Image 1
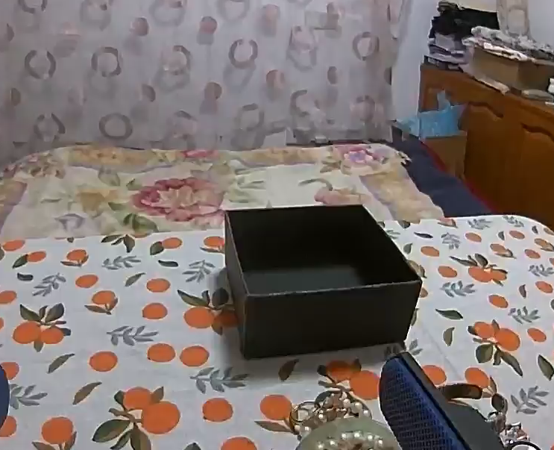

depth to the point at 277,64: 85 inches
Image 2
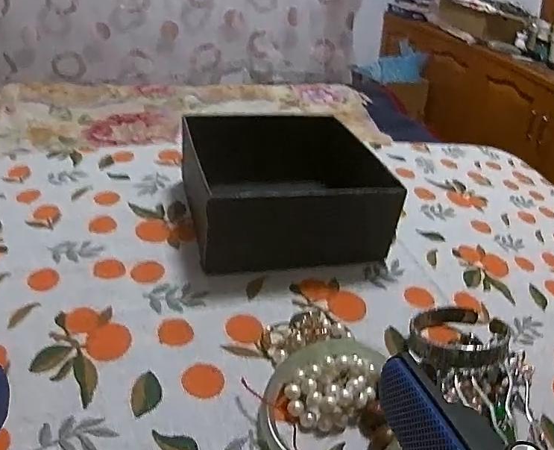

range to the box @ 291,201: 10 inches
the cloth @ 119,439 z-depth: 7 inches
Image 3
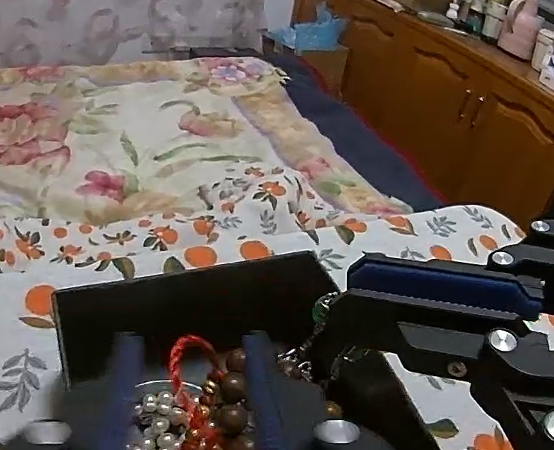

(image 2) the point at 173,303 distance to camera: 10 inches
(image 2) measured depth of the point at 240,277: 11 inches
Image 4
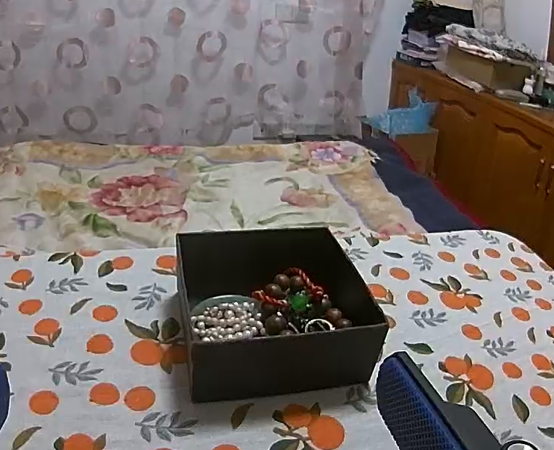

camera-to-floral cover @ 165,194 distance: 47 inches
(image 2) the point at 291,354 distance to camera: 8 inches
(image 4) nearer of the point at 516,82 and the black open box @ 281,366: the black open box @ 281,366
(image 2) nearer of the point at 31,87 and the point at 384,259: the point at 384,259
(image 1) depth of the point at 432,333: 14 inches
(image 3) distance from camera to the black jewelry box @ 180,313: 8 inches
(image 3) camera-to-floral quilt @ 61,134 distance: 35 inches
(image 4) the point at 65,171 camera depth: 49 inches
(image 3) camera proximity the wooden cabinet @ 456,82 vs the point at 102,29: the wooden cabinet @ 456,82
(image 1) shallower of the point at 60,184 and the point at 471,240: the point at 471,240
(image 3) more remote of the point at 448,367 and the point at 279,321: the point at 279,321
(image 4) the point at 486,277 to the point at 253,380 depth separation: 7 inches
